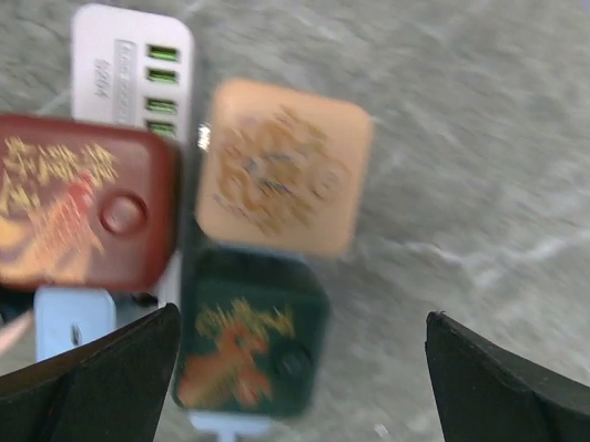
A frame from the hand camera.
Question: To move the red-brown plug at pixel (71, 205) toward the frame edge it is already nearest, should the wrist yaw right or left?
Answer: right

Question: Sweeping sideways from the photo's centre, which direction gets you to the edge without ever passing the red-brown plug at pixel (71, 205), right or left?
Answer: right

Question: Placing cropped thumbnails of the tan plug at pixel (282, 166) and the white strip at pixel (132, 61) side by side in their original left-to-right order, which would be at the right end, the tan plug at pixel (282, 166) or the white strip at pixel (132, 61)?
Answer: the tan plug

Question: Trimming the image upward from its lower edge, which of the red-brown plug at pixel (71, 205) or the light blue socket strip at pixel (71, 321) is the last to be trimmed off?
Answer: the red-brown plug

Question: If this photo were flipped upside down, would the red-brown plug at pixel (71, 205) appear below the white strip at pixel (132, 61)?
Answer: no

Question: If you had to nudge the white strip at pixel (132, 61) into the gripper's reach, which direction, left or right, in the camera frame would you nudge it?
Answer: right

